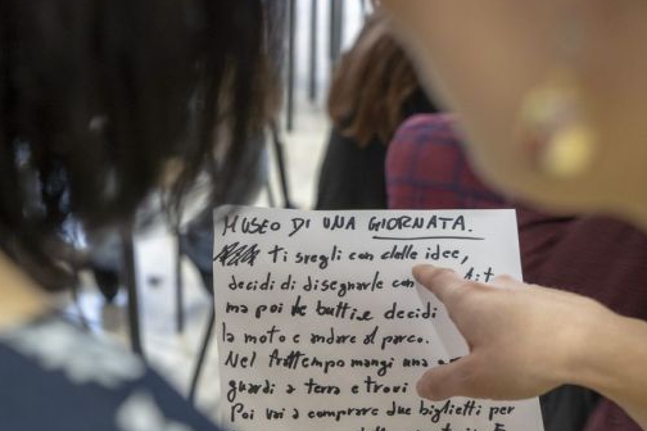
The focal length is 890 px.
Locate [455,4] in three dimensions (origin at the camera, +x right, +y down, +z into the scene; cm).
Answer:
(4, -6, 27)

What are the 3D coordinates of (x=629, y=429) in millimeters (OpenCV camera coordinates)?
(262, 183, 759)

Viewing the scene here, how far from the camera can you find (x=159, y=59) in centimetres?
34

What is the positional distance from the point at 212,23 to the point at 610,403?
0.57 metres

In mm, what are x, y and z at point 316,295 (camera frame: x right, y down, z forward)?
(-5, 59, 653)

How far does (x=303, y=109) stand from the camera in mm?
3971

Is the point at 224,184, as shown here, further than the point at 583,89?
Yes

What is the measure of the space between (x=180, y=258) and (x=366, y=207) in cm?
70

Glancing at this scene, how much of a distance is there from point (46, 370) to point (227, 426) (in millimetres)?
341

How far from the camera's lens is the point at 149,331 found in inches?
89.9

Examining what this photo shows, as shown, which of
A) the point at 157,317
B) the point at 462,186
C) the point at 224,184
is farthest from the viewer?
the point at 157,317

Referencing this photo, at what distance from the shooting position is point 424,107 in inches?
51.6

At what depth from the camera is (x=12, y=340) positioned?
334 mm

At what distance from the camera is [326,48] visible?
3985mm

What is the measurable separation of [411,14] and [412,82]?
0.98m

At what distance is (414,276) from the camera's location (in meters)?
0.67

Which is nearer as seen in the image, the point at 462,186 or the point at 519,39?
the point at 519,39

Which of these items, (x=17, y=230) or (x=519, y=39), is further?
(x=17, y=230)

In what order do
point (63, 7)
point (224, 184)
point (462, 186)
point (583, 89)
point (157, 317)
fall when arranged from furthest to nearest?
point (157, 317)
point (462, 186)
point (224, 184)
point (63, 7)
point (583, 89)

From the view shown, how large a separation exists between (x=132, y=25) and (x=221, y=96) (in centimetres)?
7

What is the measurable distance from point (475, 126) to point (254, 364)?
412 mm

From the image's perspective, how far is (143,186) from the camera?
383mm

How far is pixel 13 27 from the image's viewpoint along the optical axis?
328 millimetres
